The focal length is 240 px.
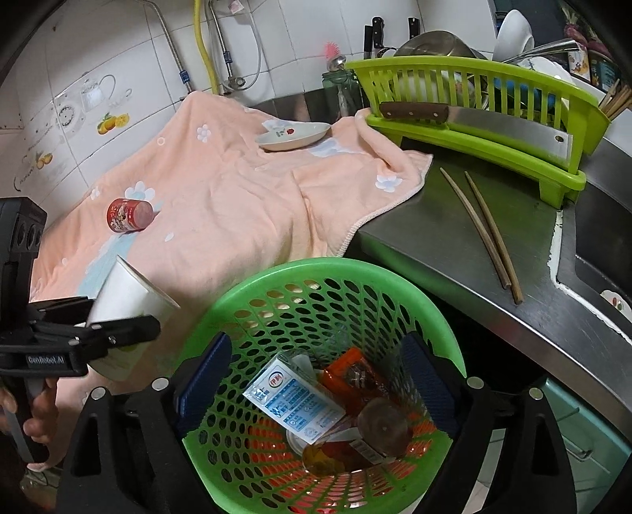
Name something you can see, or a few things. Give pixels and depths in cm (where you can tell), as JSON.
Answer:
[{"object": "sink", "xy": [604, 253]}, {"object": "milk carton", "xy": [292, 399]}, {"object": "bottle", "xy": [379, 431], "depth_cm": 18.3}, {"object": "green basket", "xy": [395, 277], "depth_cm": 23.1}, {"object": "orange wrapper", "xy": [352, 372], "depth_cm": 32.3}, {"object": "small dish", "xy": [292, 137]}]

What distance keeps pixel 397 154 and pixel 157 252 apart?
0.377 meters

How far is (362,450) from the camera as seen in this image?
177 mm

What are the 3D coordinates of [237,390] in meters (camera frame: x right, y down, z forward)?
(-0.099, 0.154, 0.272)

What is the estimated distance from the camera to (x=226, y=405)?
0.798 ft

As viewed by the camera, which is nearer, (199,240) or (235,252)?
(235,252)

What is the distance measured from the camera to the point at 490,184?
0.263 m

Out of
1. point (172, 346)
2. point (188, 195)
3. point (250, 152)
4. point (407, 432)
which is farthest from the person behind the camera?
point (250, 152)

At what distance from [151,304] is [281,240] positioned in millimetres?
168

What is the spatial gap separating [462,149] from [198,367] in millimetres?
390

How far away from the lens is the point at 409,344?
3.83 inches

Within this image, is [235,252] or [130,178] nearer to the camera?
[235,252]

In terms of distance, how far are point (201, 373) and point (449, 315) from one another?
0.213 m

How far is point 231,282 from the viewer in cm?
26.4

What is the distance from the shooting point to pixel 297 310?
309 millimetres

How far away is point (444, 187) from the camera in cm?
27.7

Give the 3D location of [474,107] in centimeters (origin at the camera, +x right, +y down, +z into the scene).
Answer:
(22.0, -22.3, 22.4)

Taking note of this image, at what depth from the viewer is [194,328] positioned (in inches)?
9.76
